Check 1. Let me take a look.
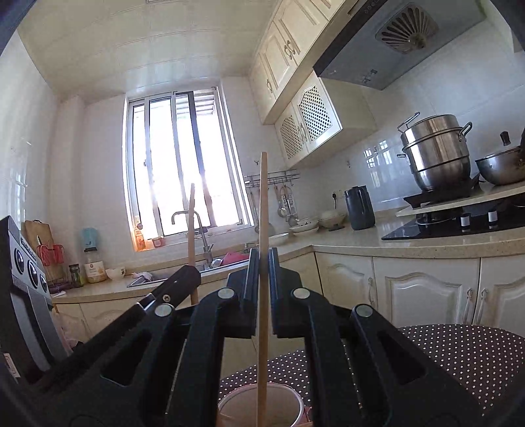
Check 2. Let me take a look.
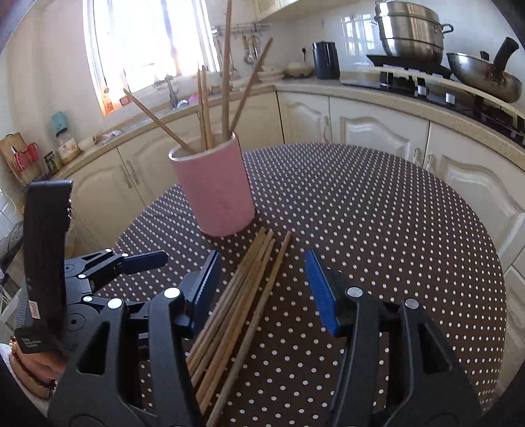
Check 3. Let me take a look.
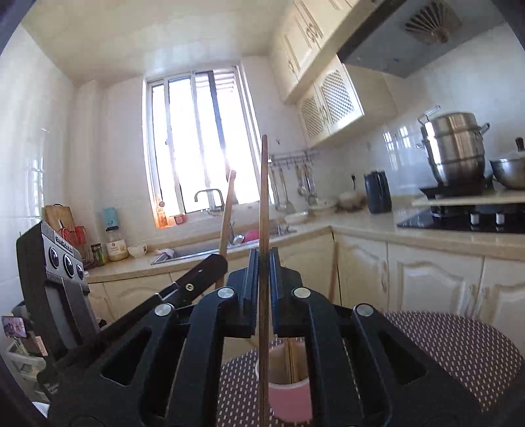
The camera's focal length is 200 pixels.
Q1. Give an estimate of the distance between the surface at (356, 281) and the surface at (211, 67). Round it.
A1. It comes to 205 cm.

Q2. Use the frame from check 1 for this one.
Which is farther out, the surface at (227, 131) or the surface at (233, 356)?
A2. The surface at (227, 131) is deeper.

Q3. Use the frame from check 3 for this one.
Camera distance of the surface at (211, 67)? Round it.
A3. 156 cm or so.

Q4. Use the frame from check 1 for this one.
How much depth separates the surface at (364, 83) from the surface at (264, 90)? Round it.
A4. 61 cm.

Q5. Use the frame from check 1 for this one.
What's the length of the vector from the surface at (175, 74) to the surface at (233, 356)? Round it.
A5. Just about 209 cm.

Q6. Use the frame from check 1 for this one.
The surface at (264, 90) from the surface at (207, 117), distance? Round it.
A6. They're about 57 cm apart.

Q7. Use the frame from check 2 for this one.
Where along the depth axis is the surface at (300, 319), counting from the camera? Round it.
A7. 15 cm or so.

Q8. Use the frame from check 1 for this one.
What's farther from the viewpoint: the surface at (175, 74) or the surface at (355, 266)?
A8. Farther: the surface at (175, 74)

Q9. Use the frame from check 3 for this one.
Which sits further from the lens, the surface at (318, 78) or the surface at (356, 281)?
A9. That would be the surface at (318, 78).

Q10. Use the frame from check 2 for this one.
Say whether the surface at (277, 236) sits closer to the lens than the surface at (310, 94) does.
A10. yes

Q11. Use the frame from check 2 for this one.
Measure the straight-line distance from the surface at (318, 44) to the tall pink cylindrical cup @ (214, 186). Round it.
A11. My estimate is 108 cm.

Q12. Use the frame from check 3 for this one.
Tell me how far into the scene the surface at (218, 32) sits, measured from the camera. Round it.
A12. The depth is 114 cm.

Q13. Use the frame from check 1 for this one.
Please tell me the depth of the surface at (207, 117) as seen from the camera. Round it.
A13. Maybe 167 cm.

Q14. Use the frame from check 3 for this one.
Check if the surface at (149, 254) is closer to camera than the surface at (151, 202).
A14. yes

